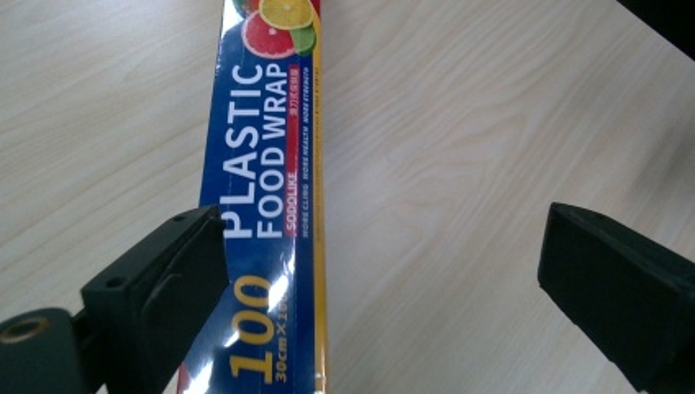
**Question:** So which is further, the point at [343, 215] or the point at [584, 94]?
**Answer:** point at [584, 94]

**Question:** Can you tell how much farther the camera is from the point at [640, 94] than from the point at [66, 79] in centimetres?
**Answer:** 8.4

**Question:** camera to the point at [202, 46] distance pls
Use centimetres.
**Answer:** 22.9

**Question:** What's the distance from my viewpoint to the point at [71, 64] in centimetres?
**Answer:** 20.8

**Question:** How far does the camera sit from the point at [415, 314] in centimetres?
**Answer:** 19.3

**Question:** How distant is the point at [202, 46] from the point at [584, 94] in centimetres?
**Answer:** 28.5

